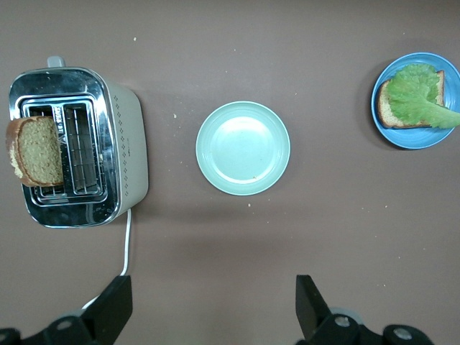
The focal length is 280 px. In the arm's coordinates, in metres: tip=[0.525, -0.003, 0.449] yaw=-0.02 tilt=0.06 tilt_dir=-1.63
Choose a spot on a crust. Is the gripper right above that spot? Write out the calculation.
Crust: at (15, 126)
Where the gripper would land: (228, 173)
Error right in the image ≈ -0.286 m
Error up in the image ≈ 0.102 m
Image right, in the arm's axes = (cos(yaw), sin(yaw)) = (cos(-0.02), sin(-0.02)) = (1.000, -0.020)
Image up, in the arm's axes = (-sin(yaw), cos(yaw)) = (0.020, 1.000)
Move = error right · image right + error up · image up = -0.286 · (1.000, -0.020) + 0.102 · (0.020, 1.000) = (-0.284, 0.108) m
Goal = tip + move = (0.525, -0.003) + (-0.284, 0.108) = (0.241, 0.105) m
Length of the move = √((-0.284)² + 0.108²) = 0.304 m
Lined up (within 0.02 m)? 0.304 ≥ 0.02, so no
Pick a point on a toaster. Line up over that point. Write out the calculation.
Toaster: at (96, 114)
Where the gripper would land: (228, 173)
Error right in the image ≈ -0.193 m
Error up in the image ≈ 0.118 m
Image right, in the arm's axes = (cos(yaw), sin(yaw)) = (cos(-0.02), sin(-0.02)) = (1.000, -0.020)
Image up, in the arm's axes = (-sin(yaw), cos(yaw)) = (0.020, 1.000)
Move = error right · image right + error up · image up = -0.193 · (1.000, -0.020) + 0.118 · (0.020, 1.000) = (-0.191, 0.122) m
Goal = tip + move = (0.525, -0.003) + (-0.191, 0.122) = (0.334, 0.119) m
Length of the move = √((-0.191)² + 0.122²) = 0.227 m
Lined up before moving (within 0.02 m)? 0.227 ≥ 0.02, so no
